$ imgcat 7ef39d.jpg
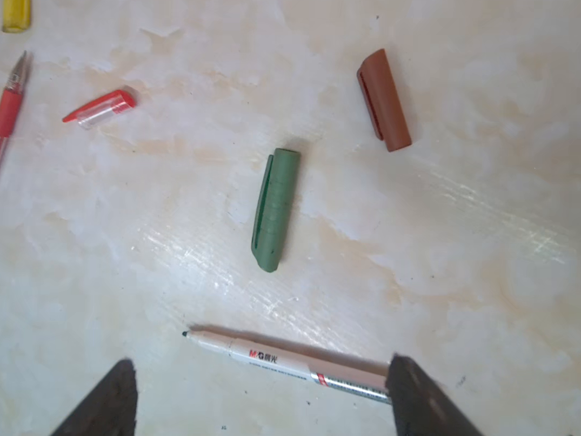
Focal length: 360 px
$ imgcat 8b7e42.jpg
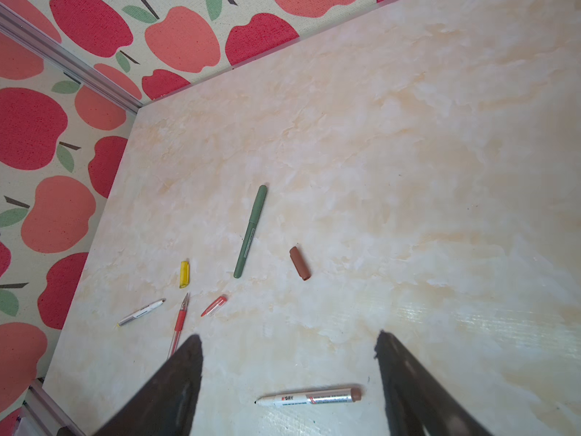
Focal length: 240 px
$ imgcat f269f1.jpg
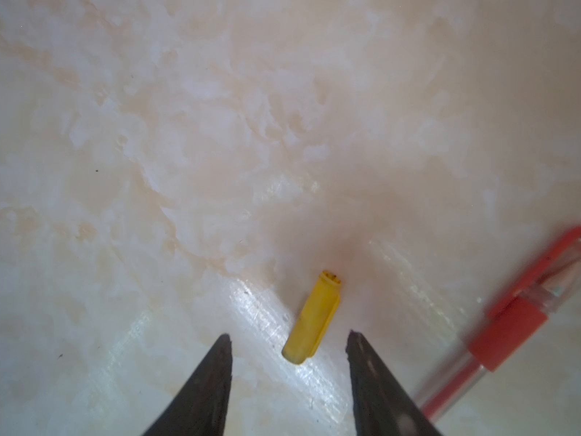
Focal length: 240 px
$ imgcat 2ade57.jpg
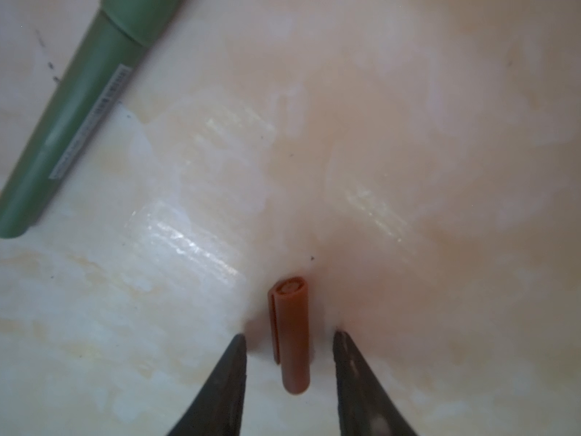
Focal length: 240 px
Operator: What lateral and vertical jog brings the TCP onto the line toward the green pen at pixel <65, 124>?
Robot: left by 0.068 m and up by 0.077 m
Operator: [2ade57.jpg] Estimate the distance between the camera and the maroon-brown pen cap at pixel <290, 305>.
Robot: 0.084 m
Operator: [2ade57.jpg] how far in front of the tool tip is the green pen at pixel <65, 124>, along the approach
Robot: 0.013 m
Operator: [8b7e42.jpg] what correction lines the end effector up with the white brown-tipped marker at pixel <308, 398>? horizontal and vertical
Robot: right by 0.022 m and down by 0.200 m
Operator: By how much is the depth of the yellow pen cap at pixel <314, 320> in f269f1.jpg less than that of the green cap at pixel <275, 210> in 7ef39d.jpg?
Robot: 0.064 m
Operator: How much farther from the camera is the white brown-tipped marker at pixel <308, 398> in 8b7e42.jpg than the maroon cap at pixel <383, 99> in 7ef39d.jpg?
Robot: 0.098 m
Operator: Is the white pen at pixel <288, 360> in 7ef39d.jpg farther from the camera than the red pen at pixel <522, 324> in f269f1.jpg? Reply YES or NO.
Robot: YES
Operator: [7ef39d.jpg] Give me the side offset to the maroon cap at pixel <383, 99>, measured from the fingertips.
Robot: right by 0.055 m
